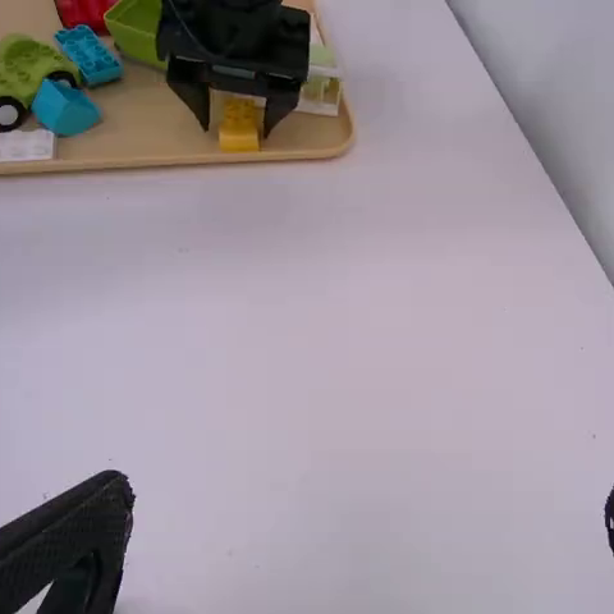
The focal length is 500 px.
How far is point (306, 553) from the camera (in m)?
0.29
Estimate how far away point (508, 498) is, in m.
0.33
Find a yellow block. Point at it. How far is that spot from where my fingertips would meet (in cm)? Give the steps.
Where the fingertips would meet: at (374, 496), depth ≈ 9.5 cm
Yellow block: at (239, 124), depth ≈ 42.1 cm
Forward = object depth - fingertip depth = 42.1 - 9.5 = 32.6 cm
Right of the fingertips ≈ -11.1 cm
Down from the fingertips ≈ -19.4 cm
Straight-line distance = √(forward² + right² + down²) = √(32.6² + (-11.1)² + (-19.4)²) = 39.5 cm
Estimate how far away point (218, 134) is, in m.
0.44
